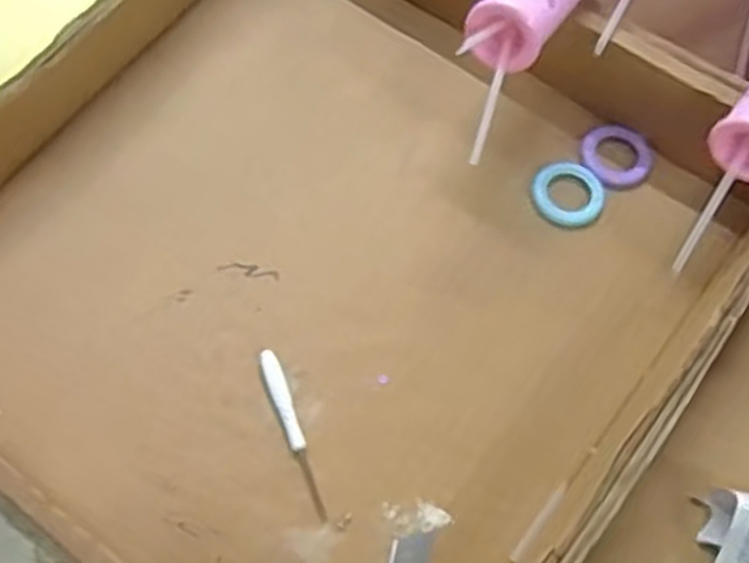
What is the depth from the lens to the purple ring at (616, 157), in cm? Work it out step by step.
Opposite edges: (578, 157), (654, 157)
True size across the line of sight ≈ 4.2 cm
Size in the image = 654 - 578 = 76 px
Focal length ≈ 830 px
Depth = focal length * true size / size in the image = 830 * 4.2 / 76 = 45.9 cm
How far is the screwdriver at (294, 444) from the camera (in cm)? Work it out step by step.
Opposite edges: (263, 349), (322, 524)
True size across the line of sight ≈ 9.0 cm
Size in the image = sqrt((322 - 263)^2 + (524 - 349)^2) = 185 px
Depth = focal length * true size / size in the image = 830 * 9.0 / 185 = 40.4 cm
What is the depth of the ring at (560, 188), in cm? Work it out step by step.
Opposite edges: (529, 195), (607, 195)
True size across the line of sight ≈ 4.2 cm
Size in the image = 607 - 529 = 78 px
Depth = focal length * true size / size in the image = 830 * 4.2 / 78 = 44.7 cm
